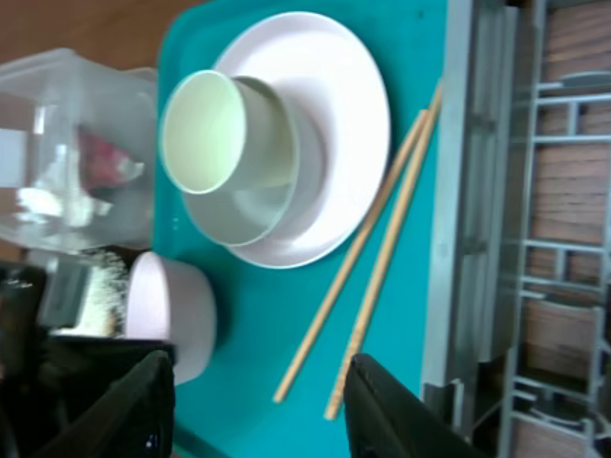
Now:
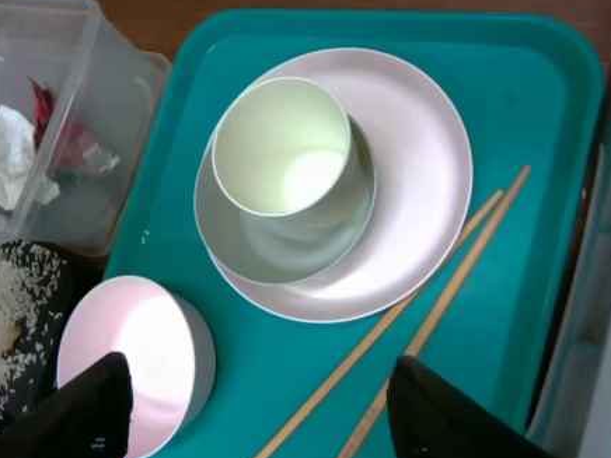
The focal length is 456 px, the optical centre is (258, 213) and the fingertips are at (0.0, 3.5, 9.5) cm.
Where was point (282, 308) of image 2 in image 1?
[272, 260]
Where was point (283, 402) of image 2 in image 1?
[289, 338]
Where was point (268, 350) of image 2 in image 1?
[268, 298]
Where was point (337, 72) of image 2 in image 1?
[270, 40]
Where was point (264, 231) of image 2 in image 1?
[247, 197]
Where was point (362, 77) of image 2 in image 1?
[290, 38]
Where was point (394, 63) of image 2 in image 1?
[306, 19]
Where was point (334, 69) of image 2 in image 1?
[267, 38]
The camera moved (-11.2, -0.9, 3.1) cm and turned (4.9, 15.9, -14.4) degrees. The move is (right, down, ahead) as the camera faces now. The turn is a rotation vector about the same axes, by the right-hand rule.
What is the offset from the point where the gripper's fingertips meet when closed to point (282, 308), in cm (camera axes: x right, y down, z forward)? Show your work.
Same point in image 1: (272, 260)
Lens distortion: small
Without the rotation = (272, 260) rotated by (-4.9, -15.9, 14.4) degrees = (126, 288)
Shift in x = 126 - 282 = -156 px
Pixels from centre = 126 - 258 = -132 px
Depth = (focal length × move right - pixels from centre × move ahead) / shift = (456 × (-11.2) - (-132) × 3.1) / (-156) = (-5107.2 - (-409.2)) / (-156) = -4698 / (-156) = 30.1 cm
Right of the camera = (x - centre x) × depth / focal length = (282 - 258) × 30.1 / 456 = 1.6 cm
Down from the camera = (y - centre y) × depth / focal length = (308 - 213) × 30.1 / 456 = 6.3 cm
Offset = (right, down, depth) - fingertips = (1.6, 6.3, 30.1) - (0.0, 3.5, 9.5) = (1.6, 2.8, 20.6) cm
Is that point where the fingertips would close? no
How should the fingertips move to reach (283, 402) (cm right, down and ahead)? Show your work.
Same point in image 1: (289, 338)
Lens distortion: small
Without the rotation = (289, 338) rotated by (-4.9, -15.9, 14.4) degrees = (122, 373)
Shift in x = 122 - 283 = -161 px
Pixels from centre = 122 - 258 = -136 px
Depth = (focal length × move right - pixels from centre × move ahead) / shift = (456 × (-11.2) - (-136) × 3.1) / (-161) = (-5107.2 - (-421.6)) / (-161) = -4685.6 / (-161) = 29.1 cm
Right of the camera = (x - centre x) × depth / focal length = (283 - 258) × 29.1 / 456 = 1.6 cm
Down from the camera = (y - centre y) × depth / focal length = (402 - 213) × 29.1 / 456 = 12.1 cm
Offset = (right, down, depth) - fingertips = (1.6, 12.1, 29.1) - (0.0, 3.5, 9.5) = (1.6, 8.6, 19.6) cm
Is that point where the fingertips would close? no
